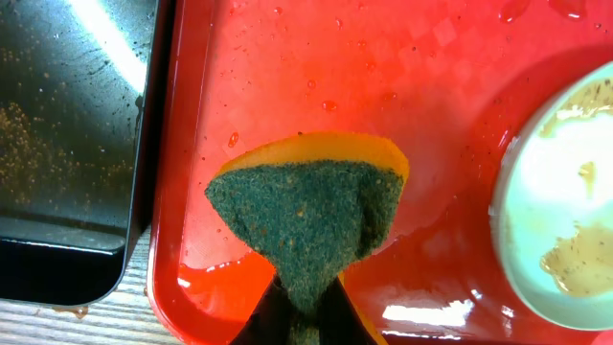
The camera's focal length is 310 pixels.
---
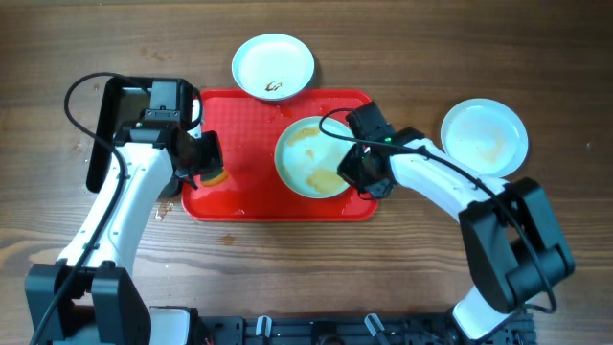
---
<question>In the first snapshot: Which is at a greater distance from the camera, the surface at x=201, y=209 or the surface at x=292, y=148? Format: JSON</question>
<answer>{"answer": "surface at x=201, y=209"}</answer>
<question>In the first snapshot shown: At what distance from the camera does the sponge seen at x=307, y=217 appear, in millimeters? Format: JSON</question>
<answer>{"answer_mm": 76}</answer>
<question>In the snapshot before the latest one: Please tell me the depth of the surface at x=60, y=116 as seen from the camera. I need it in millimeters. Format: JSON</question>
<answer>{"answer_mm": 160}</answer>
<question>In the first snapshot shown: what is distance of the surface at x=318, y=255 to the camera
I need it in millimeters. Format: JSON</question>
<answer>{"answer_mm": 75}</answer>
